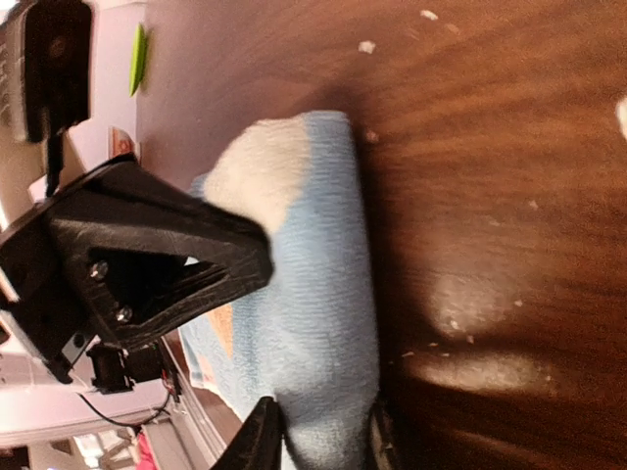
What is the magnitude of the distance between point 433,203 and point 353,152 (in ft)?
0.084

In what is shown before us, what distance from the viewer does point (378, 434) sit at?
0.069m

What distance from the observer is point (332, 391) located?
0.248ft

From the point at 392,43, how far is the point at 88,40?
0.360 feet

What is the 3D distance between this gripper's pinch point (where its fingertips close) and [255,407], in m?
0.023

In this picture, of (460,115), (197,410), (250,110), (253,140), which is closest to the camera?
(460,115)

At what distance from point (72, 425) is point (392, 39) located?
0.969 m

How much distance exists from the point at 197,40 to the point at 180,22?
0.294ft

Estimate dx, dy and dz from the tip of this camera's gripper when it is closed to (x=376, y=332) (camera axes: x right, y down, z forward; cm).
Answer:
(1.5, -2.6, 0.0)

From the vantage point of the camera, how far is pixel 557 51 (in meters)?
0.043

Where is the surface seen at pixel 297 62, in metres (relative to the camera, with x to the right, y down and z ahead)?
(-0.008, -0.062, 0.110)

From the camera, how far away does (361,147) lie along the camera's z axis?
0.090 meters

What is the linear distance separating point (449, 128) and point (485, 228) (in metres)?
0.023

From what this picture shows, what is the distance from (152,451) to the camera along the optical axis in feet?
1.890

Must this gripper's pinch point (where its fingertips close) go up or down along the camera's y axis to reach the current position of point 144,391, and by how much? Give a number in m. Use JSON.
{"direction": "down", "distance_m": 0.337}

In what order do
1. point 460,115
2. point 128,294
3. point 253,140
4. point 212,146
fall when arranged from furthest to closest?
1. point 212,146
2. point 128,294
3. point 253,140
4. point 460,115

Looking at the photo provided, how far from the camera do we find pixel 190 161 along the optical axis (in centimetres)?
23.5

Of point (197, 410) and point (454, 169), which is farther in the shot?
point (197, 410)

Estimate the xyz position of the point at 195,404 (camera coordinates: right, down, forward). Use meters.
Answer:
(-0.156, 0.218, 0.363)

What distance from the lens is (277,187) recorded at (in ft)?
0.274

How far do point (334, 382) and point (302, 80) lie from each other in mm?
96

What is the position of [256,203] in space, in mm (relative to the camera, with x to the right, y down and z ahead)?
(-17, -8, 91)

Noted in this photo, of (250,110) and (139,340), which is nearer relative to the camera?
(139,340)

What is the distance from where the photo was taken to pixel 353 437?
0.075m

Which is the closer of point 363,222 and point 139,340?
point 363,222

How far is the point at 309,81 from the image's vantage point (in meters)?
0.106

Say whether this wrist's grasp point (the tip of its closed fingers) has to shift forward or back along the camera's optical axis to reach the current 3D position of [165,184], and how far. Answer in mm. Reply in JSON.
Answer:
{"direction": "forward", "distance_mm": 20}
